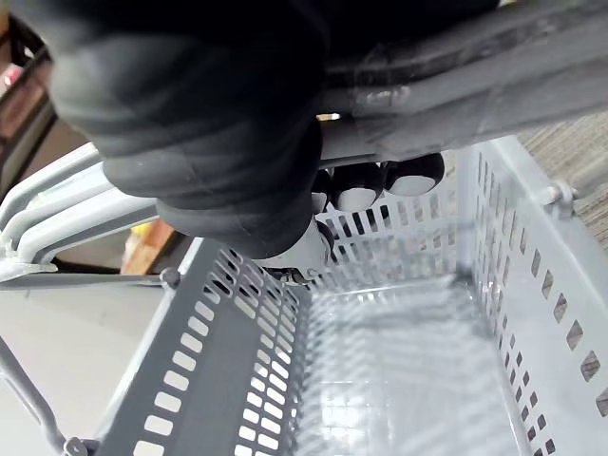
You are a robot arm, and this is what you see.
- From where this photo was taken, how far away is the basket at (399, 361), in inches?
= 12.2
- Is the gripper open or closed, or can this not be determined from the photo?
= It cannot be determined
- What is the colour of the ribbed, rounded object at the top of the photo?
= Black
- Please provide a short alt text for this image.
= Wrist-camera view into a plastic basket with perforated sides
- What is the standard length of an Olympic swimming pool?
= An Olympic swimming pool is 50 metres long.
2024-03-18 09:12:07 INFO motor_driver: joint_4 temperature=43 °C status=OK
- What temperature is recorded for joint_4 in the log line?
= 43 °C
